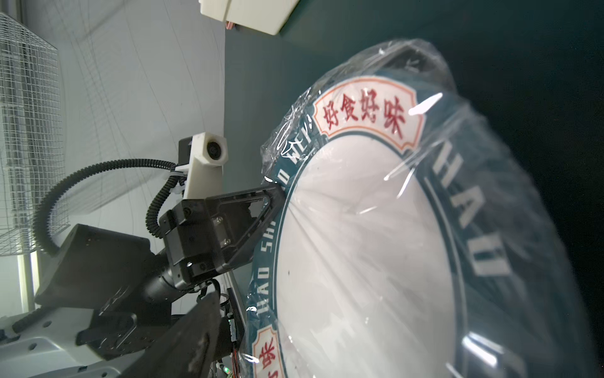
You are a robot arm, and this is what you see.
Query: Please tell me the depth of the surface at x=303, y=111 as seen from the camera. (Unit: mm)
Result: 159 mm
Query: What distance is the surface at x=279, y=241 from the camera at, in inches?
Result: 6.9 in
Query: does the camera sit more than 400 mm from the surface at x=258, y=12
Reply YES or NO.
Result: NO
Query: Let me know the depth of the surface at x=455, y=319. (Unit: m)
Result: 0.069 m
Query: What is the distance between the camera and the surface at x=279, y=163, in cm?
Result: 18.5 cm
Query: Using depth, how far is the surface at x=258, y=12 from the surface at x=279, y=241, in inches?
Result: 8.5 in
